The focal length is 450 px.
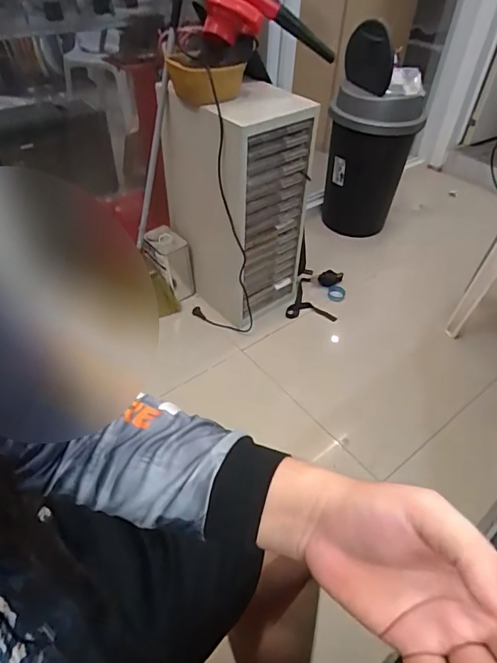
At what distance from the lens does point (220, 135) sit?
1245 mm

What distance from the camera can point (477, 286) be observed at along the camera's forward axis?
1.51m

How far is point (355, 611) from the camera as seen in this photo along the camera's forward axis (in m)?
0.29

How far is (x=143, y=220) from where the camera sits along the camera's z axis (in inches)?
62.31

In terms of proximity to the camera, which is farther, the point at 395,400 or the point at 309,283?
the point at 309,283

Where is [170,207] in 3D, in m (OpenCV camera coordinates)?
(-0.296, -0.467, 1.683)

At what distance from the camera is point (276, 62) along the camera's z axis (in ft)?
4.63

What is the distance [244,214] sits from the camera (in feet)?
4.40

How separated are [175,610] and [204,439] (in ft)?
0.85

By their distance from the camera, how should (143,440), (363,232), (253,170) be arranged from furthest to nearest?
(363,232), (253,170), (143,440)

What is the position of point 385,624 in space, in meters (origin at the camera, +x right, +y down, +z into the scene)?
(0.086, 0.184, 0.281)

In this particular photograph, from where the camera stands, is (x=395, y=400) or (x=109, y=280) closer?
(x=395, y=400)

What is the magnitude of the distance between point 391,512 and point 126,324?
1582mm

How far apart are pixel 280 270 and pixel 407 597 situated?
4.542 feet

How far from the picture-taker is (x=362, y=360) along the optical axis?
5.295 ft

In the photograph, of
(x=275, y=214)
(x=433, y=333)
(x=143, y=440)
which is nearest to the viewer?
(x=143, y=440)

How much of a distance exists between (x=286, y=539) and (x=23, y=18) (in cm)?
158.3

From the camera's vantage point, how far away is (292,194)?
4.622ft

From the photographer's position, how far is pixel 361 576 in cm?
28.7

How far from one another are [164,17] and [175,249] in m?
0.87

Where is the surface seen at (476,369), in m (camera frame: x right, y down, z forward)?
(0.797, 0.133, 1.564)

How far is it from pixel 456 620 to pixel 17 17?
1.69 metres

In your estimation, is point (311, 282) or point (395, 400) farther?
point (311, 282)
